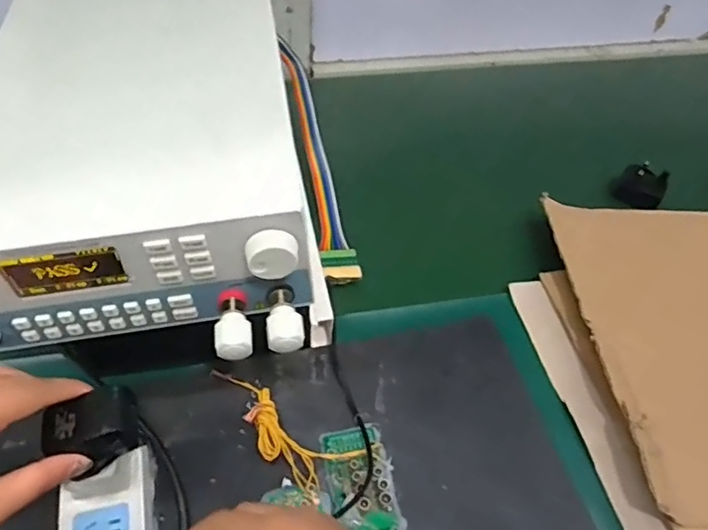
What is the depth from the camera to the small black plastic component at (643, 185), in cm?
64.9
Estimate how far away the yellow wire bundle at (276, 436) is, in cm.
43.7
